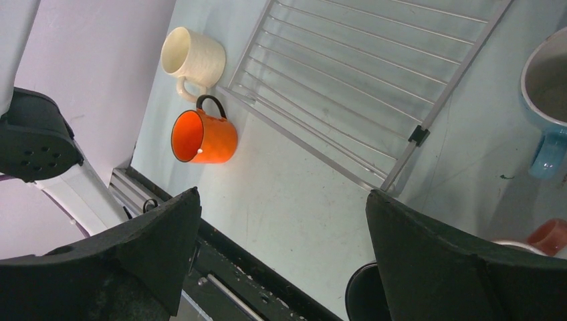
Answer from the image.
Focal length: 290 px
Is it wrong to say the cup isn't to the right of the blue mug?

No.

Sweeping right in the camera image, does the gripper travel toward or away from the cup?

Away from.

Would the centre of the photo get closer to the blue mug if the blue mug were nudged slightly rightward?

No.

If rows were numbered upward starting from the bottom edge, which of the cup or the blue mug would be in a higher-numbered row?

The blue mug.

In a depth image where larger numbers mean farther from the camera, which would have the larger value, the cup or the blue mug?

The cup.

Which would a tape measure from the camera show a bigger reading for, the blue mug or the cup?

The cup.

